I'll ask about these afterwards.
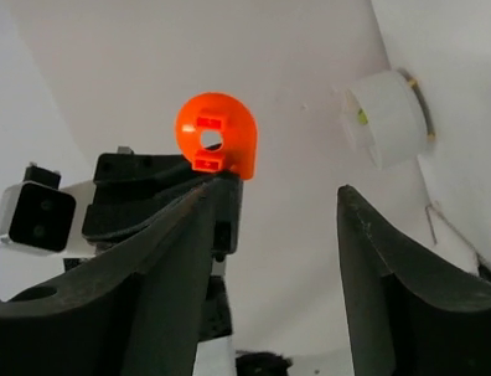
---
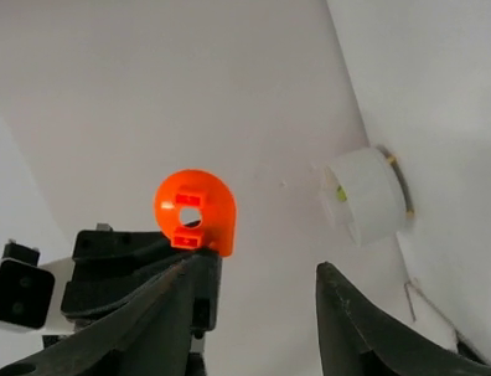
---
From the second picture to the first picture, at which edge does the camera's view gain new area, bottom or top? Bottom.
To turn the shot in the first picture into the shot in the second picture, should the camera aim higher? Yes.
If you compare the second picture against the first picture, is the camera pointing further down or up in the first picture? Down.
